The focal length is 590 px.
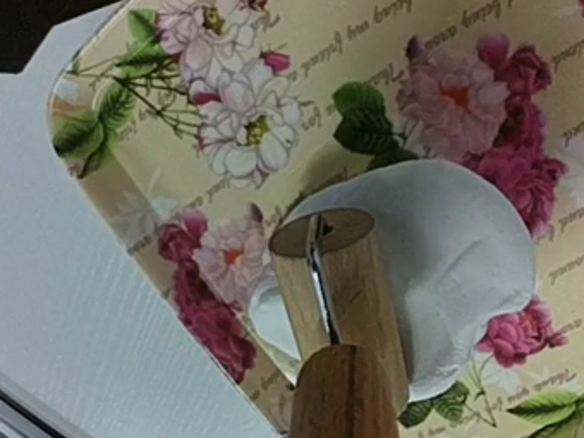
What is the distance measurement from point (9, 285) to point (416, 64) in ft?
0.638

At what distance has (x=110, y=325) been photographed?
23.5cm

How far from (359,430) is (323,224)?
0.209 feet

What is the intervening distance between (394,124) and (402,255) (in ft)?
0.139

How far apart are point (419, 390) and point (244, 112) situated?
102 mm

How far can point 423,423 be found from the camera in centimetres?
20.9

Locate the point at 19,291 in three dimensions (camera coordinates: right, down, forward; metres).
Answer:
(-0.121, 0.030, 0.244)

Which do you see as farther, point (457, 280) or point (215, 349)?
point (215, 349)

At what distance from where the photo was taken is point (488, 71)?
164 millimetres

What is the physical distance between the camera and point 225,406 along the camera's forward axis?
0.233m

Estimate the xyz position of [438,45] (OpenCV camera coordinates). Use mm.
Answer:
(42, -51, 165)

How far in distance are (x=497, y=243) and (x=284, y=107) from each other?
77mm

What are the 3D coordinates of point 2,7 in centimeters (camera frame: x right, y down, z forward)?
(-4.7, -3.4, 8.4)

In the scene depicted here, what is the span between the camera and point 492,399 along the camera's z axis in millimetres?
199

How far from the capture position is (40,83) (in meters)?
0.207

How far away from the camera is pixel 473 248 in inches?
6.13

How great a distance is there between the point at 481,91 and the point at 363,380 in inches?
3.67

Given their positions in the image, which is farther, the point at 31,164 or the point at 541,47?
the point at 31,164

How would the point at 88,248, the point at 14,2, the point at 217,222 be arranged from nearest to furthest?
1. the point at 14,2
2. the point at 217,222
3. the point at 88,248

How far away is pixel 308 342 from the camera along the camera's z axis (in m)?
0.153

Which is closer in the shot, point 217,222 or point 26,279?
point 217,222

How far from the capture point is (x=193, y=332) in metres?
0.208

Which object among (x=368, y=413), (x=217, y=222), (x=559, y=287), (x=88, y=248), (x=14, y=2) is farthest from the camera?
(x=88, y=248)
